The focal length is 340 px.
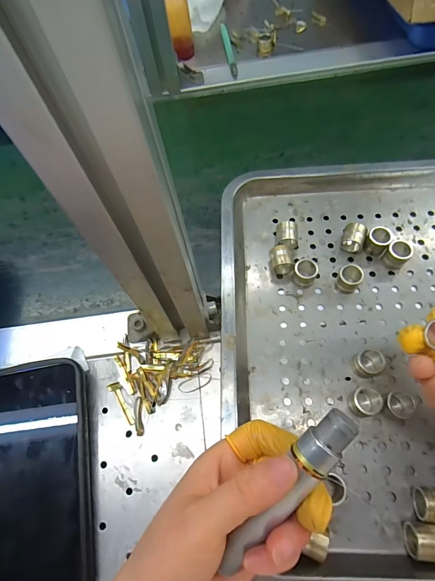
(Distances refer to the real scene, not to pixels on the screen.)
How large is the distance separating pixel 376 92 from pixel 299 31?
0.543 feet

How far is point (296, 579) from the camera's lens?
20.9 cm

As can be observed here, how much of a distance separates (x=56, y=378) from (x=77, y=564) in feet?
0.416

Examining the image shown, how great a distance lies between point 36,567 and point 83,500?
48 mm

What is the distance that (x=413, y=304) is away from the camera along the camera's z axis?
294mm

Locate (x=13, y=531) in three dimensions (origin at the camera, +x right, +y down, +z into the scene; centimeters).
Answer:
(-14.2, 16.7, 23.5)

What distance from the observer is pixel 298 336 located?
11.40 inches

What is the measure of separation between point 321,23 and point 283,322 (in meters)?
0.470

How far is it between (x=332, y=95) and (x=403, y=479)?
415 mm

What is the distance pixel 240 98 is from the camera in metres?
0.433

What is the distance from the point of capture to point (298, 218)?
341 millimetres

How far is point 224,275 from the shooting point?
303 mm

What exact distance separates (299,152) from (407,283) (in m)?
0.190

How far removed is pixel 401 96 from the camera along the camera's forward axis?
411 millimetres

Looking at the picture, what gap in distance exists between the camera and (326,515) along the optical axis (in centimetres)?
16.1

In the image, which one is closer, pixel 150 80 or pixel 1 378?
pixel 1 378

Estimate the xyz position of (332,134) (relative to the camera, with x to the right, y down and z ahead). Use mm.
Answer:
(134, -183, 395)

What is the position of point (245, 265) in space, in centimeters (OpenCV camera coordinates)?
(2.7, -2.3, 32.1)

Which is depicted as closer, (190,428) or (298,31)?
(190,428)

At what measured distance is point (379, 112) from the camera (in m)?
0.401

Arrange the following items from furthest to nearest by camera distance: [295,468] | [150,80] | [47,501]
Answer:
1. [150,80]
2. [47,501]
3. [295,468]

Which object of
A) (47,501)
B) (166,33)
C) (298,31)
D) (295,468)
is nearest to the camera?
(295,468)

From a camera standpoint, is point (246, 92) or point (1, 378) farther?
point (246, 92)
